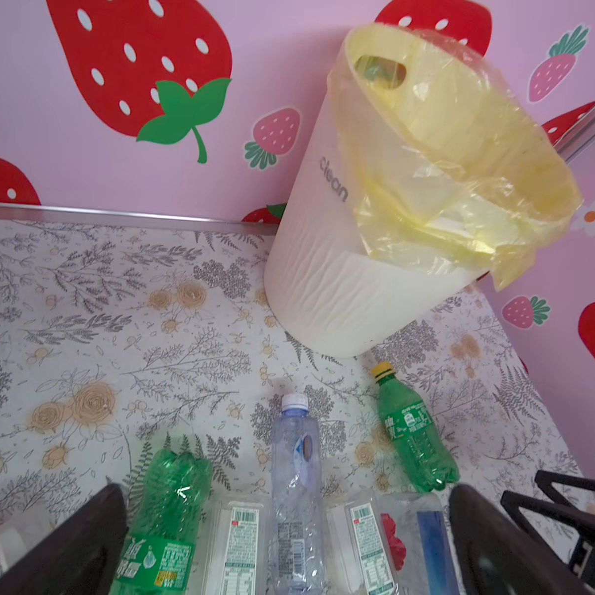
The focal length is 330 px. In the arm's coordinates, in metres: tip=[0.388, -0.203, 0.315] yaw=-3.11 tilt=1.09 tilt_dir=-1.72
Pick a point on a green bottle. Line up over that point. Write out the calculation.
Green bottle: at (176, 484)
Where the gripper would land: (190, 540)
Gap right in the image ≈ -0.019 m
Gap up in the image ≈ 0.040 m
Image right, in the arm's axes = (cos(yaw), sin(yaw)) = (cos(-3.11), sin(-3.11)) = (-1.000, -0.032)
Image up, in the arm's axes = (-sin(yaw), cos(yaw)) = (0.032, -1.000)
Move = gap right · image right + gap up · image up = -0.019 · (-1.000, -0.032) + 0.040 · (0.032, -1.000) = (0.020, -0.039) m
Goal = tip + move = (0.388, -0.203) + (0.020, -0.039) = (0.408, -0.242) m
Length of the move = √(0.020² + (-0.039)²) = 0.044 m
Lined up before the move (within 0.02 m)? 0.044 ≥ 0.02, so no
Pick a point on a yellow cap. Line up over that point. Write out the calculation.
Yellow cap: at (385, 368)
Where the gripper would land: (190, 540)
Gap right in the image ≈ 0.241 m
Gap up in the image ≈ 0.192 m
Image right, in the arm's axes = (cos(yaw), sin(yaw)) = (cos(-3.11), sin(-3.11)) = (-1.000, -0.032)
Image up, in the arm's axes = (-sin(yaw), cos(yaw)) = (0.032, -1.000)
Move = gap right · image right + gap up · image up = 0.241 · (-1.000, -0.032) + 0.192 · (0.032, -1.000) = (-0.235, -0.200) m
Goal = tip + move = (0.388, -0.203) + (-0.235, -0.200) = (0.153, -0.403) m
Length of the move = √((-0.235)² + (-0.200)²) = 0.309 m
Lined up before the move (within 0.02 m)? 0.309 ≥ 0.02, so no
